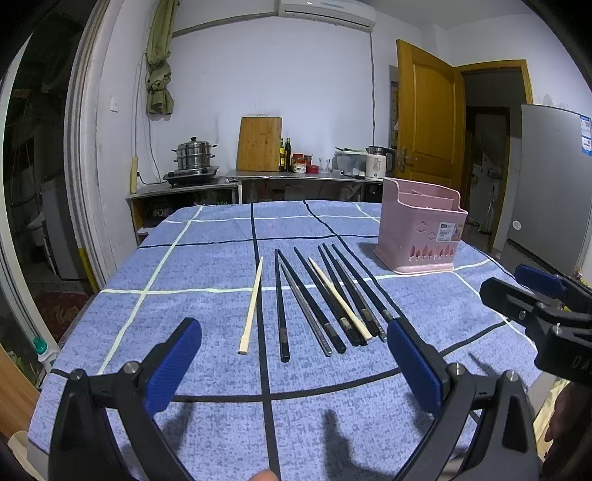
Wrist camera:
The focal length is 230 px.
Please report the distance between the lens and the spot at pixel (x=176, y=116). Report lengths in metres.
1.37 metres
Given the spot at pixel (x=228, y=134) and the spot at pixel (x=396, y=244), return the one closer to the camera.
the spot at pixel (x=396, y=244)
Is the spot at pixel (x=321, y=72) nearer to the camera than the spot at pixel (x=164, y=298), or the other way round?
the spot at pixel (x=164, y=298)
depth from camera for the spot at pixel (x=358, y=88)
Report lengths in metres.
1.50 metres
What is the true 3D distance from the spot at pixel (x=228, y=134) to the spot at pixel (x=321, y=72) (metres)?
0.93 metres
